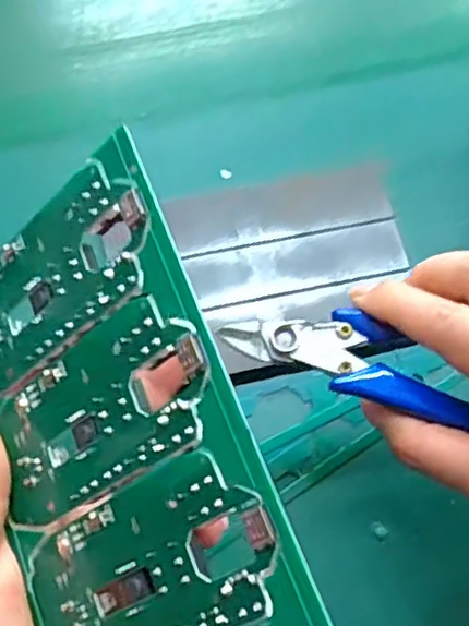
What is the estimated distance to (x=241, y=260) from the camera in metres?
0.36

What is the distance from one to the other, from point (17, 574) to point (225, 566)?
8.5 centimetres

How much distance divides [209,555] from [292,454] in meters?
0.15

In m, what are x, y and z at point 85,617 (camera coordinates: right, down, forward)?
(-0.045, 0.093, 0.214)

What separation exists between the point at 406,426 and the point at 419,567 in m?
0.10

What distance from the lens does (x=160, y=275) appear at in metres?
0.20

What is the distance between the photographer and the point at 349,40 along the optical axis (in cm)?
43.5

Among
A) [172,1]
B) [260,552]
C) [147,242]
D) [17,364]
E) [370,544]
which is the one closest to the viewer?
[260,552]

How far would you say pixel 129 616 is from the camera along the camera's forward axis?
203 mm

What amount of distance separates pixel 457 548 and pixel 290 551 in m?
0.17

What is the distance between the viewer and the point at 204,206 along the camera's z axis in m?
0.37

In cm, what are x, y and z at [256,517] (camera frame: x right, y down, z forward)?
(0.6, 5.2, 17.8)

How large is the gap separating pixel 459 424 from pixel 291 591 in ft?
0.35

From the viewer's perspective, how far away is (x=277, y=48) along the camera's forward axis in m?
0.43

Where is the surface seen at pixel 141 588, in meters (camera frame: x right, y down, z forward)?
(-0.027, 0.079, 0.201)

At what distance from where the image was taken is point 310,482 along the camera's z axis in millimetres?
327

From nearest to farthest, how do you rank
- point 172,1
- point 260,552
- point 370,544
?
1. point 260,552
2. point 370,544
3. point 172,1

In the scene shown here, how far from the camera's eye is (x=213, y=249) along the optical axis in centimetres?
35.8

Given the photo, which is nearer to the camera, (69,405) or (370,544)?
(69,405)

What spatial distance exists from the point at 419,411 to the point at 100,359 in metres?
0.12

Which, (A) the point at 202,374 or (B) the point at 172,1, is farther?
(B) the point at 172,1

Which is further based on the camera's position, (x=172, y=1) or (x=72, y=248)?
(x=172, y=1)

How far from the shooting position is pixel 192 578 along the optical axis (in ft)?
0.62
